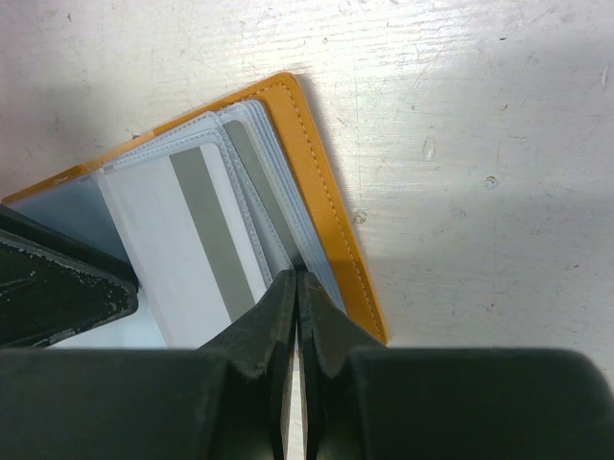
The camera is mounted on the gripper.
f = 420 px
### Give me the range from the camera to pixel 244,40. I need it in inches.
5.5 inches

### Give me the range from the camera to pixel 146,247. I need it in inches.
6.4 inches

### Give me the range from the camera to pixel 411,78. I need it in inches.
5.0 inches

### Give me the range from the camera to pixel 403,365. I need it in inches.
1.3 inches

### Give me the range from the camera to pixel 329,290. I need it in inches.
6.0 inches

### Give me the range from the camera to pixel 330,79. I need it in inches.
5.3 inches

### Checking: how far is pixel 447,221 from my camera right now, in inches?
5.4 inches

